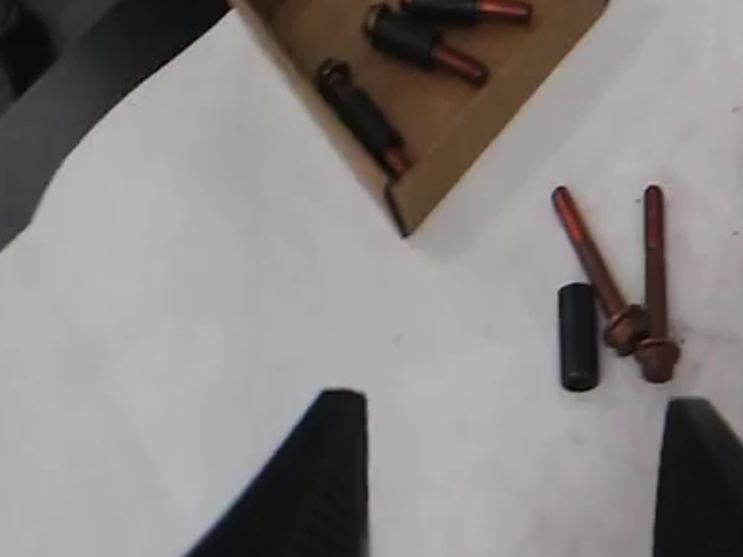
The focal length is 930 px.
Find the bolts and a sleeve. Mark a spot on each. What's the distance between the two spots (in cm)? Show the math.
Bolts: at (656, 275), depth ≈ 39.4 cm
Sleeve: at (577, 336), depth ≈ 38.6 cm
Offset across the image ≈ 4.2 cm
Depth offset = 39.4 − 38.6 = 0.8 cm
Total distance = √(offset across the image² + depth offset²) = √(4.2² + 0.8²) = 4.3 cm
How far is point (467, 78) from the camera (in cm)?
45.4
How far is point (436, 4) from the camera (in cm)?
45.8
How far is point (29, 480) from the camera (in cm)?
40.7
